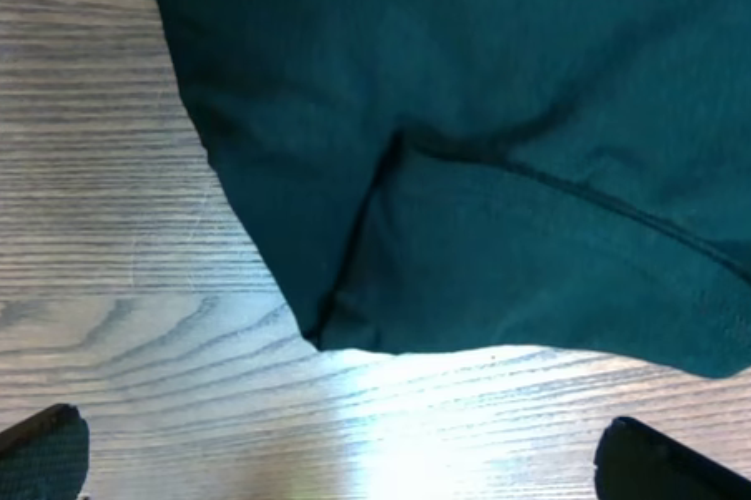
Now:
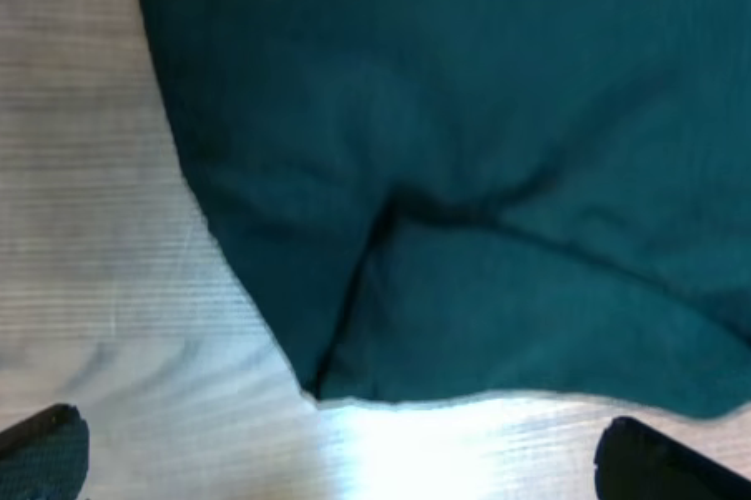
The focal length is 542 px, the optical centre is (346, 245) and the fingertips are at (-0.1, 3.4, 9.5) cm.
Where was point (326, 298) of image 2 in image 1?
[329, 239]
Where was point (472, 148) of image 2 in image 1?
[484, 78]
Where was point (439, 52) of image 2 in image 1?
out of view
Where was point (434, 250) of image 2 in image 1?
[441, 188]
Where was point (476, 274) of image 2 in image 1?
[483, 215]
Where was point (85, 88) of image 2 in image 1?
[96, 28]
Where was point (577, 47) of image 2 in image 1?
out of view
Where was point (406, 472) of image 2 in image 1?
[413, 425]
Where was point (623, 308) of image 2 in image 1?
[636, 255]
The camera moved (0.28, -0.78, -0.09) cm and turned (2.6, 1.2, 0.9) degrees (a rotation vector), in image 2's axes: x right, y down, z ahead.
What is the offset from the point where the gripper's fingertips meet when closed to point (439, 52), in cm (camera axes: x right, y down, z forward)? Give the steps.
In image 1: out of view, so can't triangulate
Depth by eye ≈ 14.6 cm
Right of the camera = (x − centre x) × depth / focal length = (439 − 346) × 14.6 / 542 = 2.5 cm
Down from the camera = (y − centre y) × depth / focal length = (52 − 245) × 14.6 / 542 = -5.2 cm
From the fingertips = (right, down, depth) − fingertips = (2.5, -5.2, 14.6) − (-0.1, 3.4, 9.5) = (2.6, -8.6, 5.1) cm
If I closed now, would that point be between the fingertips? no
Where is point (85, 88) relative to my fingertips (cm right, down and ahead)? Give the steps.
In image 1: (96, 28)
Lens distortion: small
With the camera's turn undone = (96, 28) rotated by (-2.6, -1.2, -0.9) degrees = (83, 58)
Shift in y = 58 − 88 = -30 px
Pixels from centre = 58 − 245 = -187 px
Depth = (focal length × move down − pixels from centre × move ahead) / shift = (542 × (-0.78) − (-187) × (-0.09)) / (-30) = (-422.76 − 16.83) / (-30) = -439.59 / (-30) = 14.7 cm
Right of the camera = (x − centre x) × depth / focal length = (85 − 346) × 14.7 / 542 = -7.1 cm
Down from the camera = (y − centre y) × depth / focal length = (88 − 245) × 14.7 / 542 = -4.3 cm
From the fingertips = (right, down, depth) − fingertips = (-7.1, -4.3, 14.7) − (-0.1, 3.4, 9.5) = (-7.0, -7.7, 5.2) cm
If I closed now, would that point be between the fingertips? no
